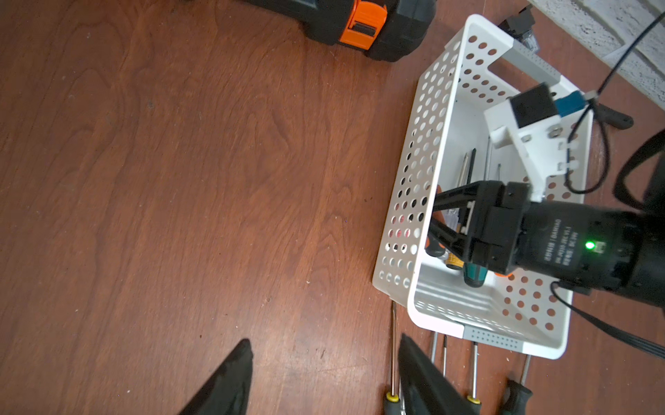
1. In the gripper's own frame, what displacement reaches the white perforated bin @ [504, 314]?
0.236 meters to the right, then 0.161 meters down, then 0.155 meters forward
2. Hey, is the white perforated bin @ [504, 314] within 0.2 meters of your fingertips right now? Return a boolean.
false
